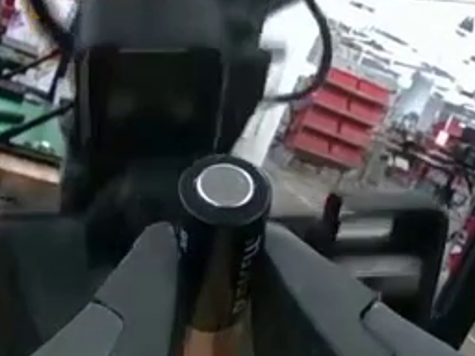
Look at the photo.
(1) Teleop here, how wide is the silvery-grey battery at (x=223, y=182) so I can set the jaws?
Solution: about 1.2 cm
(2) what is distance of the silvery-grey battery at (x=223, y=182) to the camera
Solution: about 9.2 cm
